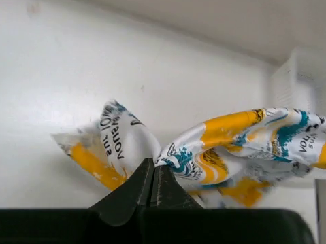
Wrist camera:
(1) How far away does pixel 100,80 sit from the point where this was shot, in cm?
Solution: 55.1 cm
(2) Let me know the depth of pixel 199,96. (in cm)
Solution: 65.1 cm
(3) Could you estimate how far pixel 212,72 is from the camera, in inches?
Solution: 26.8 in
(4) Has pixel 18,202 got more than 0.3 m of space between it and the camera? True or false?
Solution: true
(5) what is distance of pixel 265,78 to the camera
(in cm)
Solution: 76.1 cm
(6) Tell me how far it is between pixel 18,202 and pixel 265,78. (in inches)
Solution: 26.6 in
